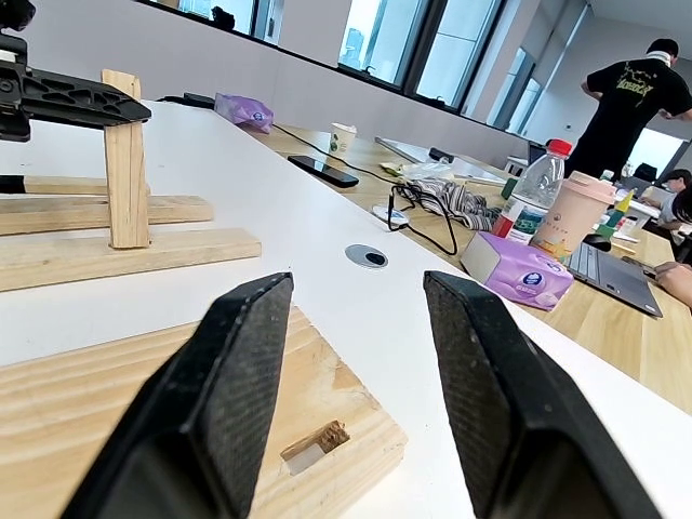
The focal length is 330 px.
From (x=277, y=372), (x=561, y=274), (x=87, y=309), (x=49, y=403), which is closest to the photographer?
(x=277, y=372)

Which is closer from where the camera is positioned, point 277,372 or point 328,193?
point 277,372

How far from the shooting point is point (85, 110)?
0.228 metres

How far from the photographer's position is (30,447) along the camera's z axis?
0.459ft

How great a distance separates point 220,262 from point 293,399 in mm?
201

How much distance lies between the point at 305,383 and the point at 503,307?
15.4cm

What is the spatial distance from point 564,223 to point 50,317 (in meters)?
0.689

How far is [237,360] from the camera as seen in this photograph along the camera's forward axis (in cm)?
6.3

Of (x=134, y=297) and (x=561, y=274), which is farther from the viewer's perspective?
(x=561, y=274)

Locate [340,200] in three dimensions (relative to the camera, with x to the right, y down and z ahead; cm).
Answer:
(-2.1, -13.2, 60.8)

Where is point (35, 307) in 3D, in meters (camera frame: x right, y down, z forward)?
(-0.219, 0.025, 0.225)

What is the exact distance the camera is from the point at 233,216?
16.94 inches

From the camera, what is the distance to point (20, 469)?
132mm

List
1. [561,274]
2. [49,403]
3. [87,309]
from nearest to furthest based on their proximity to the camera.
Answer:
[49,403] → [87,309] → [561,274]

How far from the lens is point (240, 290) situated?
0.265ft

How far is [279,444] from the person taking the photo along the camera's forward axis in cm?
16.2

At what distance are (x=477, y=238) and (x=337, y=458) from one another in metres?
0.446

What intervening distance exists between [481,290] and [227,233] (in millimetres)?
336

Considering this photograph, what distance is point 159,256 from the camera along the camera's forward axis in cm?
30.1

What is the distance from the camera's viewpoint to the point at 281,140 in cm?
95.8

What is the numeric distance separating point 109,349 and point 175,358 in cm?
16.9

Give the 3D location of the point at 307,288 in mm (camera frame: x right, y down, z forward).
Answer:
(-46, 17, 343)

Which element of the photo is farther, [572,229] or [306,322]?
[572,229]
